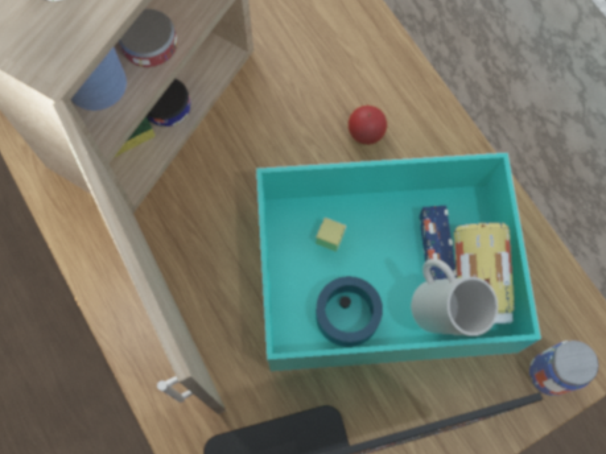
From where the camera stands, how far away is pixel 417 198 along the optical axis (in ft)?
4.101

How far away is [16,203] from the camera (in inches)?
79.95

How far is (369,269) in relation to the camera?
3.960 feet

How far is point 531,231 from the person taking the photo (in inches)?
48.58

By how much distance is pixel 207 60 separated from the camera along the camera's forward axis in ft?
4.341

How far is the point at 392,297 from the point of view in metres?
1.191

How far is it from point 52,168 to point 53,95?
0.402 meters

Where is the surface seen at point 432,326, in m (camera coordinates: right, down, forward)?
(0.189, 0.146, 1.053)

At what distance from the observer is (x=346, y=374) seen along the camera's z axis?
115.2 cm

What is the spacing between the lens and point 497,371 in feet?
3.787

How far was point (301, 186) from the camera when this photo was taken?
120.4 centimetres

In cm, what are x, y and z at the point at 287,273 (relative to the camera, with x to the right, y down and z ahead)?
(-2.6, 7.8, 120.4)

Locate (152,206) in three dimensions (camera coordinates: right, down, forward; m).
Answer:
(-0.257, -0.035, 1.246)
